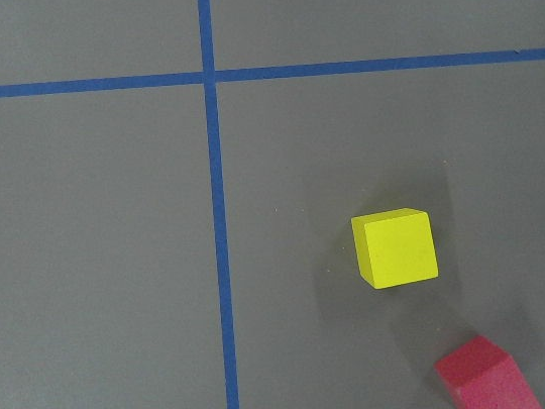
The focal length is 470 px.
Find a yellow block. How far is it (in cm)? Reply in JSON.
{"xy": [394, 239], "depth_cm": 35.1}
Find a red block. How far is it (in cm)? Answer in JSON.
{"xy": [480, 376], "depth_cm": 35.1}
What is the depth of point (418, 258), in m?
0.351
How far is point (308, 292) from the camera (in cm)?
39.8
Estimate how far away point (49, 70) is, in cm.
39.5
